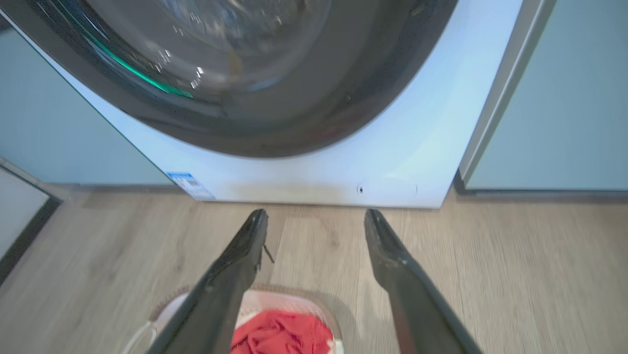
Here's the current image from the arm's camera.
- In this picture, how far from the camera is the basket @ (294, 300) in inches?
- 14.1 in
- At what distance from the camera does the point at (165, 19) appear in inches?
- 11.4 in
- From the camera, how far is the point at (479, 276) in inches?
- 17.2 in
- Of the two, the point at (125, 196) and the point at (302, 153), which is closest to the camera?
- the point at (302, 153)
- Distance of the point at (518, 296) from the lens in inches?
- 16.0 in
